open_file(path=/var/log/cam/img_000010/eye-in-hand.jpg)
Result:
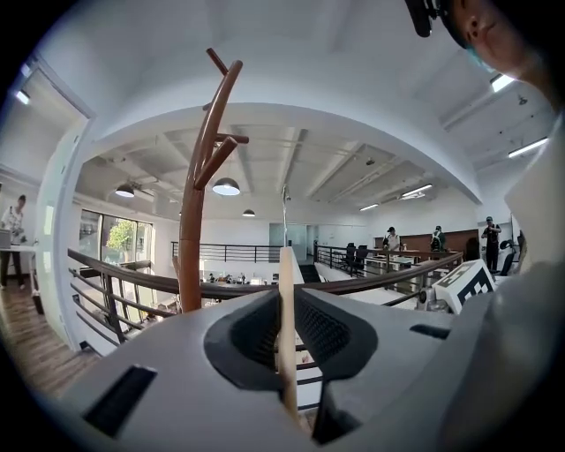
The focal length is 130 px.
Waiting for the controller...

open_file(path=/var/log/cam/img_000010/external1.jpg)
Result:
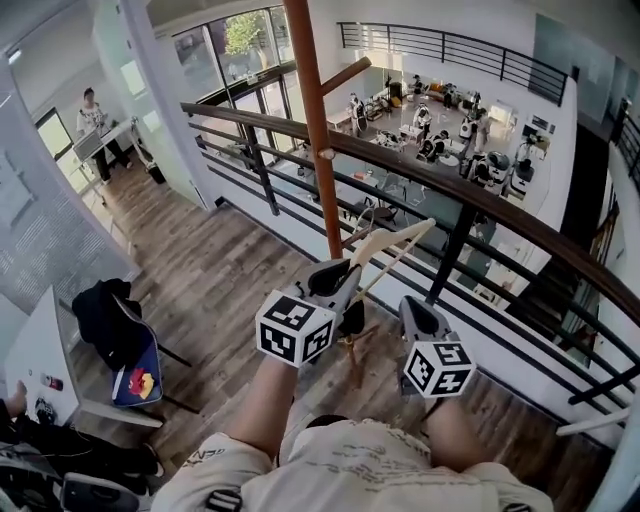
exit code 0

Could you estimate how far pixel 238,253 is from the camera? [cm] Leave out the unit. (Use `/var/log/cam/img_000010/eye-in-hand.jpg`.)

569

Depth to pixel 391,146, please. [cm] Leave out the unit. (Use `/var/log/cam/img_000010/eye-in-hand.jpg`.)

100

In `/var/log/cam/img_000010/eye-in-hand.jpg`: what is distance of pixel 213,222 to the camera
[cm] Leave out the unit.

557

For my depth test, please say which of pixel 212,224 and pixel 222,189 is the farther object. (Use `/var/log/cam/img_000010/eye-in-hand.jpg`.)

pixel 212,224

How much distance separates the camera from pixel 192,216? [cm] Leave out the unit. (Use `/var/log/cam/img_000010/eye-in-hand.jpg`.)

17

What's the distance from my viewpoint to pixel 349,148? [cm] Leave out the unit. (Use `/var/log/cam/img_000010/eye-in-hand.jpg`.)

290

